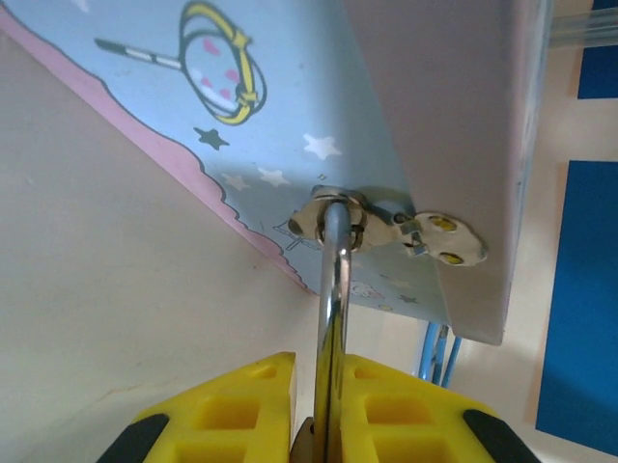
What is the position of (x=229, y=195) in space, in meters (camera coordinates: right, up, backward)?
(-0.018, 0.008, -0.086)

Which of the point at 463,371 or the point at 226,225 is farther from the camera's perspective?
the point at 463,371

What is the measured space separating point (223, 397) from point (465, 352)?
2.028ft

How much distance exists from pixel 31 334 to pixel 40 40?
52mm

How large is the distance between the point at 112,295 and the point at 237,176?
39 mm

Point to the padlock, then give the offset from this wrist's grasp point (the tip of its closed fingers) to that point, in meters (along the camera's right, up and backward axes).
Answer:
[333,289], offset (0.003, 0.025, 0.029)

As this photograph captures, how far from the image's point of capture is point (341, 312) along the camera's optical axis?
0.213 ft

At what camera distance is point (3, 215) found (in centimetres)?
6.4

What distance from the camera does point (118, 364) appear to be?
0.086 m

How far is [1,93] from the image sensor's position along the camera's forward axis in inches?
2.42

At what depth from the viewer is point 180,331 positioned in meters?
0.101

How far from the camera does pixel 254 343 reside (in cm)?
13.2

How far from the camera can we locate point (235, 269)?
0.386 ft

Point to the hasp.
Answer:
(333, 217)

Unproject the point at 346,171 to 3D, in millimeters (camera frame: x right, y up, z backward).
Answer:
(6, 10, -62)

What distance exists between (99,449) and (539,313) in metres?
0.636

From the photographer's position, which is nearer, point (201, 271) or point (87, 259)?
point (87, 259)

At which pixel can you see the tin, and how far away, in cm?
(290,116), 5.5 cm

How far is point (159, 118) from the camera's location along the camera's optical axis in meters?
0.065

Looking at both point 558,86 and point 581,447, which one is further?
point 558,86
